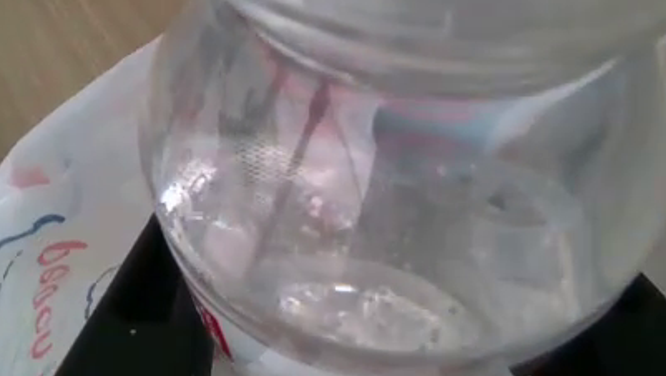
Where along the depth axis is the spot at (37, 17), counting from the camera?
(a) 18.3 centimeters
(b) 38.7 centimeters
b
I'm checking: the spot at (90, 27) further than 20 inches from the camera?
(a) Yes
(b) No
b
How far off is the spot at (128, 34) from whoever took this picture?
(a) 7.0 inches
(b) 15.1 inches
b
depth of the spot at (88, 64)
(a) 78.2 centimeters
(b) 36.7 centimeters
b
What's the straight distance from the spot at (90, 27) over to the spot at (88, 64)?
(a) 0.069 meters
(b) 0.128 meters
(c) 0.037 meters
c
